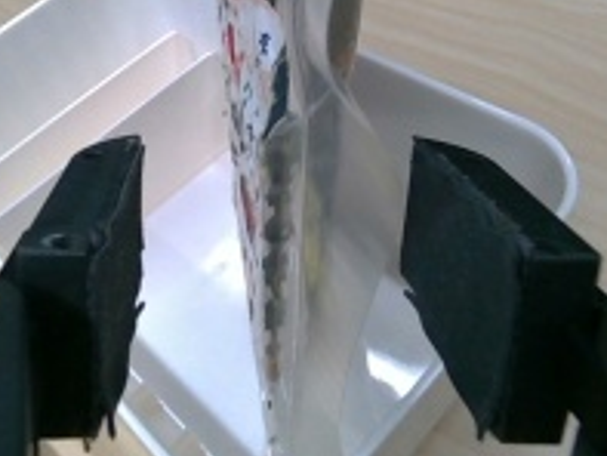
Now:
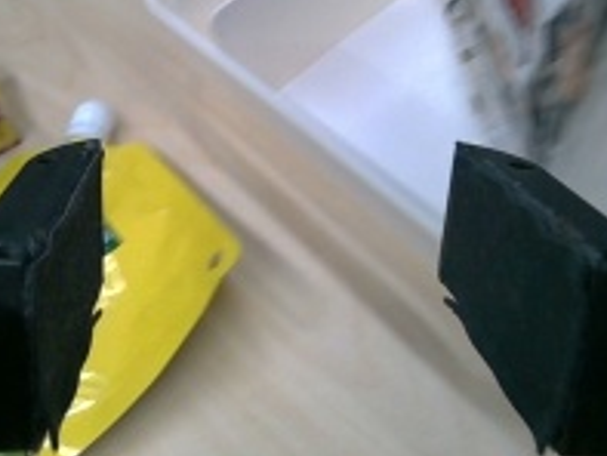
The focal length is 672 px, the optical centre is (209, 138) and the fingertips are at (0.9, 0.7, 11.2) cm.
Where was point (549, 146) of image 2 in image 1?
[283, 383]
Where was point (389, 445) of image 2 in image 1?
out of view
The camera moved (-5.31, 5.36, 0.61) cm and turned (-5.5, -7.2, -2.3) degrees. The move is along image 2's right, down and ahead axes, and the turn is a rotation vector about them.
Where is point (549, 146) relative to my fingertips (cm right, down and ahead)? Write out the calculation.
In image 1: (283, 383)
Lens distortion: small
Corrected for the turn = (283, 383) rotated by (5.5, 7.2, 2.3) degrees = (358, 321)
Parallax in x = 358 - 549 = -191 px
Pixels from centre = 358 - 209 = 149 px
Depth = (focal length · move right - pixels from centre · move ahead) / parallax = (672 · (-5.31) - 149 · 0.61) / (-191) = (-3568.32 - 90.89) / (-191) = -3659.21 / (-191) = 19.2 cm
Right of the camera = (x - centre x) · depth / focal length = (549 - 209) · 19.2 / 672 = 9.7 cm
Down from the camera = (y - centre y) · depth / focal length = (146 - 138) · 19.2 / 672 = 0.2 cm
Offset = (right, down, depth) - fingertips = (9.7, 0.2, 19.2) - (0.9, 0.7, 11.2) = (8.8, -0.5, 8.0) cm
Between the fingers? no
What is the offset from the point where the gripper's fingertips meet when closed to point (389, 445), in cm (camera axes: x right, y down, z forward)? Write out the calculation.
In image 1: out of view, so can't triangulate
Depth ≈ 21.2 cm
Right of the camera = (x - centre x) · depth / focal length = (389 - 209) · 21.2 / 672 = 5.7 cm
Down from the camera = (y - centre y) · depth / focal length = (445 - 138) · 21.2 / 672 = 9.7 cm
Offset = (right, down, depth) - fingertips = (5.7, 9.7, 21.2) - (0.9, 0.7, 11.2) = (4.8, 9.0, 10.0) cm
Between the fingers? no
